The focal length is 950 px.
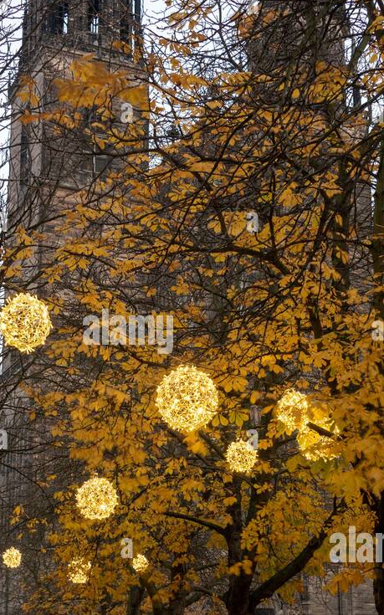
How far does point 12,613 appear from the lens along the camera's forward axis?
3821cm

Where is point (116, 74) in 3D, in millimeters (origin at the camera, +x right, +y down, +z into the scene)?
(-506, -1545, 6437)

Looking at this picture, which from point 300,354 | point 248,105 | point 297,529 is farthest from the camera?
point 297,529

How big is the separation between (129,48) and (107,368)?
8.55 metres

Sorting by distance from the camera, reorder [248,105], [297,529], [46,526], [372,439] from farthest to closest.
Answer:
[46,526] > [297,529] > [372,439] > [248,105]

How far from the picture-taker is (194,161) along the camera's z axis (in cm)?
677

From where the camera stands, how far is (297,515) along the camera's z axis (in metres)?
14.5

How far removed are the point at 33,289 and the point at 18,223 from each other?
78.2 inches

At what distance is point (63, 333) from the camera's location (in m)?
14.0

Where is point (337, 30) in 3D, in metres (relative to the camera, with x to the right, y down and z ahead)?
(1.19, -2.26, 8.08)

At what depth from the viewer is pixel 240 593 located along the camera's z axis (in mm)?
16626

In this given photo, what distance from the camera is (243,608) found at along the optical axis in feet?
54.5

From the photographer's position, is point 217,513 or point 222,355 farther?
point 217,513

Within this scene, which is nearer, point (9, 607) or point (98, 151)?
point (98, 151)

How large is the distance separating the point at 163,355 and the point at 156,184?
5328 millimetres

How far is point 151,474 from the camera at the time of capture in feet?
57.4

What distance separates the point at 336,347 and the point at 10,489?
18.5m

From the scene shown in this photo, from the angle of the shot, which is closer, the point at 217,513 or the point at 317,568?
the point at 317,568

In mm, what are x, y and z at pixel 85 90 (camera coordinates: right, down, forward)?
(-757, -1533, 6831)

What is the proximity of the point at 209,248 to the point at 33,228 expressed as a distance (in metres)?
1.70

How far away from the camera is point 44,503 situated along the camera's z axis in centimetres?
2501

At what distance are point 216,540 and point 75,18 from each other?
1135 cm

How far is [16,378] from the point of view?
12754 millimetres
